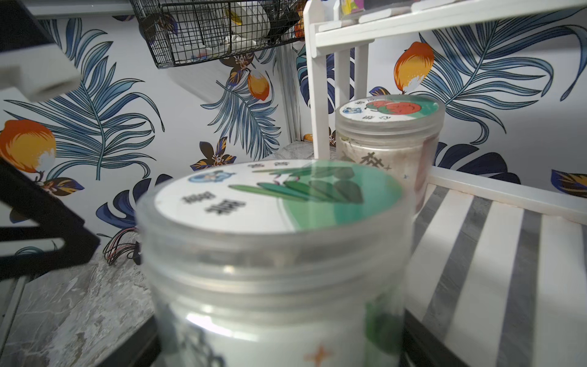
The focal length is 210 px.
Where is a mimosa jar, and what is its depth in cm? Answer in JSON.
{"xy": [388, 127], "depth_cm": 15.1}
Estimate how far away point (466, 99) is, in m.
0.391
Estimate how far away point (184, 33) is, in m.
0.421
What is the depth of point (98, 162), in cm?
43.7
